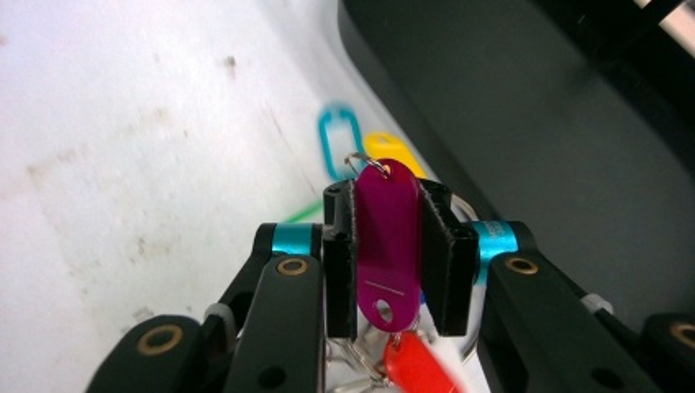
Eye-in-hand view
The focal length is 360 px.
By what amount is point x=394, y=20 deeper than point x=161, y=252? Answer: About 5.3 centimeters.
By what amount is point x=300, y=43 deeper than the red tag at x=418, y=364? Answer: About 5.8 centimeters.
By what amount is point x=49, y=77 deeper than point x=54, y=277? Answer: About 3.3 centimeters.
Is point x=615, y=223 at less than 30 centimeters from the camera? Answer: Yes.
Work out how far point x=113, y=279 is from the camera's viewpoint. Answer: About 17.1 centimeters.
From the red tag at x=418, y=364, how far is point x=615, y=223? Answer: About 13.5 centimeters.
Calculate the distance from point x=161, y=252 to point x=54, y=277. Answer: About 5.0 centimeters.
Measure the straight-line distance from point x=300, y=43 to point x=49, y=77. Answer: About 14.6 centimeters.
